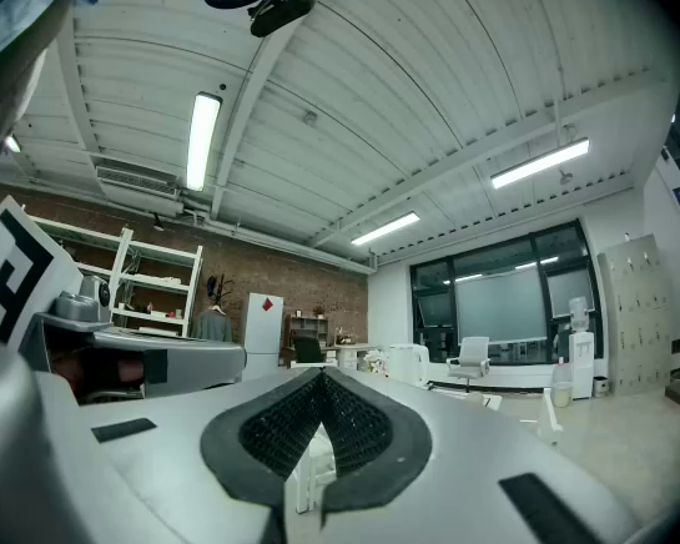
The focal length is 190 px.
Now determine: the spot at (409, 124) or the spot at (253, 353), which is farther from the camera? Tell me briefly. That's the spot at (253, 353).
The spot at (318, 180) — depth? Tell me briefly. Roughly 2.30 meters from the viewpoint.
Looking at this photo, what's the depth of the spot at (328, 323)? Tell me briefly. Roughly 3.93 meters from the viewpoint.
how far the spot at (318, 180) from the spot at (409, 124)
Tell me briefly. Approximately 1.26 meters.
